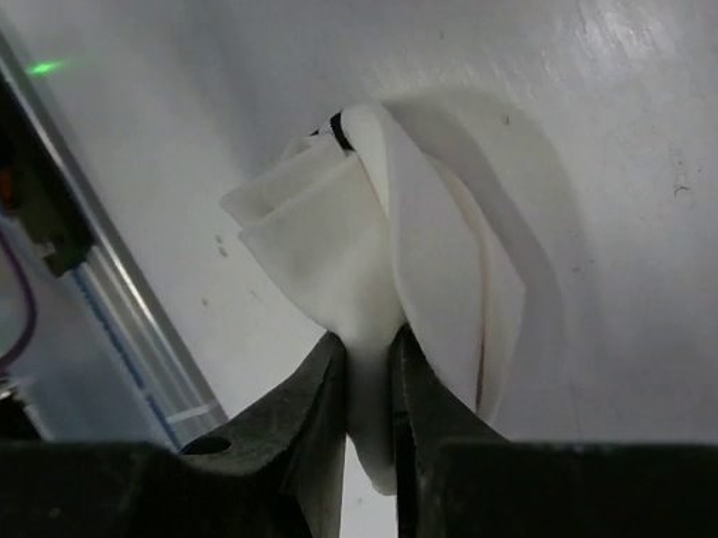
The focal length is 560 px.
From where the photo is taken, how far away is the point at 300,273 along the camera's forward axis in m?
0.14

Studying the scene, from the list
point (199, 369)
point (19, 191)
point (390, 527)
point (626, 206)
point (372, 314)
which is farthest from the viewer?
point (19, 191)

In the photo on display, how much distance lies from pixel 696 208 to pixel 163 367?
0.28m

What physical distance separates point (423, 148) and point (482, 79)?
0.02 m

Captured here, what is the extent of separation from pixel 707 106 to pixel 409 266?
0.06 m

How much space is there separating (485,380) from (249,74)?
0.11 metres

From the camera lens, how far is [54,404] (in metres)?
0.57

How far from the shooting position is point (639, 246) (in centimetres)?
10.2

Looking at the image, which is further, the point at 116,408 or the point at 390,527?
the point at 116,408

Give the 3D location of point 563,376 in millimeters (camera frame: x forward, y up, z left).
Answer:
(128, -25, -48)

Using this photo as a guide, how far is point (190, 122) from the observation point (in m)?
0.19

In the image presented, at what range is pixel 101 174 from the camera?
0.859 ft

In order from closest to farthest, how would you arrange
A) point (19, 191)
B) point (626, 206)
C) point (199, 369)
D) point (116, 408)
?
point (626, 206), point (199, 369), point (19, 191), point (116, 408)

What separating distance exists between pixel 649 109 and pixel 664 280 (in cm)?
3.2

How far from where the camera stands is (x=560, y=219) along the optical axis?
11.2cm

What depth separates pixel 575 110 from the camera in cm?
10.0

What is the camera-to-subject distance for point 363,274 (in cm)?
12.7

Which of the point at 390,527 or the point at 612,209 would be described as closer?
the point at 612,209

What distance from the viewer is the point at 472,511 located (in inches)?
1.22

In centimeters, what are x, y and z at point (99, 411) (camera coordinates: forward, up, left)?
(45.2, -11.3, 20.6)

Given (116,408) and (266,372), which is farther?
(116,408)

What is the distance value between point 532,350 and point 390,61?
2.96 inches

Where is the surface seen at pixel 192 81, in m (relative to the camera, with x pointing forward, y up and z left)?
(0.180, 0.060, 0.053)
